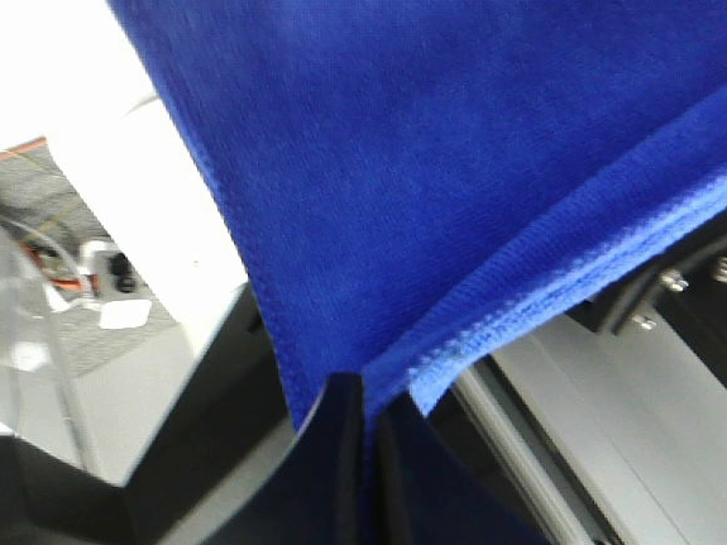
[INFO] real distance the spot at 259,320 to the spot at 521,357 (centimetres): 17.9
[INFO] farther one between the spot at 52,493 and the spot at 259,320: spot at 259,320
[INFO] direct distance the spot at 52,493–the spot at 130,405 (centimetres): 140.2
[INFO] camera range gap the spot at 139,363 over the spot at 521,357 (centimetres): 112.9
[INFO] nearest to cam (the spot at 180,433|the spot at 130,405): spot at 180,433
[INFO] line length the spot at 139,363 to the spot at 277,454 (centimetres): 136.6
